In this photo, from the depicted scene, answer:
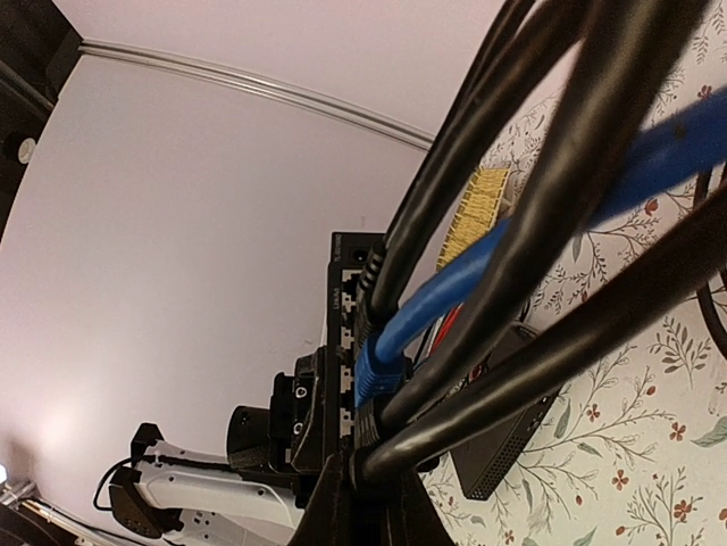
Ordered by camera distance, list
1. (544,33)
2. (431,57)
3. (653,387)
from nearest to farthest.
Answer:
(544,33) < (653,387) < (431,57)

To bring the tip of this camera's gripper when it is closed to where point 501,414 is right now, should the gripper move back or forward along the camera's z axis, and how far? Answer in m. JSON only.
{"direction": "back", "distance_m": 0.048}

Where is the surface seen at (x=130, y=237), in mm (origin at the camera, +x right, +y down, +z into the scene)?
(-455, -66, 653)

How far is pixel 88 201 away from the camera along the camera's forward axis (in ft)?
2.10

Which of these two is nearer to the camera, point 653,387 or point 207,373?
point 653,387

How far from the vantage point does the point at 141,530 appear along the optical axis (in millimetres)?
328

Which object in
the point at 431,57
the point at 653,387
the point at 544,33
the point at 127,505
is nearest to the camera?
the point at 544,33

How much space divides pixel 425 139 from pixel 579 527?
27.41 inches

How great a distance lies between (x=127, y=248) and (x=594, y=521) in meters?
0.80

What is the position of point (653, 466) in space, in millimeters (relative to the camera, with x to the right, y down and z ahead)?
(184, 124, 177)

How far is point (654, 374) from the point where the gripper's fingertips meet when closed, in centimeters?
22.7

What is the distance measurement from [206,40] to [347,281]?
0.69 metres

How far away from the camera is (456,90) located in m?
0.56

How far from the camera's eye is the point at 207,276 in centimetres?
67.5

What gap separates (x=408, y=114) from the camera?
0.69 meters

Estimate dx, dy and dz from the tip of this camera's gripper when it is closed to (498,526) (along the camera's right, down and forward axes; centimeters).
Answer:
(12.5, 18.9, 20.5)

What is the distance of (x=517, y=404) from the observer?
43mm

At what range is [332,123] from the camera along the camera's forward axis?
73.4 centimetres

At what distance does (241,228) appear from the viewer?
0.69 m

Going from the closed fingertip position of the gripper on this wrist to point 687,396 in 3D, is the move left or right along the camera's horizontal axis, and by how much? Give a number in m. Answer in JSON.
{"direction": "right", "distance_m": 0.199}

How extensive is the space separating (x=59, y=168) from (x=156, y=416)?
55.9cm

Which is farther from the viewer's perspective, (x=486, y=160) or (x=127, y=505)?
(x=486, y=160)

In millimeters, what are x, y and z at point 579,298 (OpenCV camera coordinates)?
(197, 25, 319)

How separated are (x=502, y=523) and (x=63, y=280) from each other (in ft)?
2.75

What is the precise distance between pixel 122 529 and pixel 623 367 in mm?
943

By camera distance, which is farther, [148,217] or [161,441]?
[148,217]

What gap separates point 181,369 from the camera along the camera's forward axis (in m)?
0.65
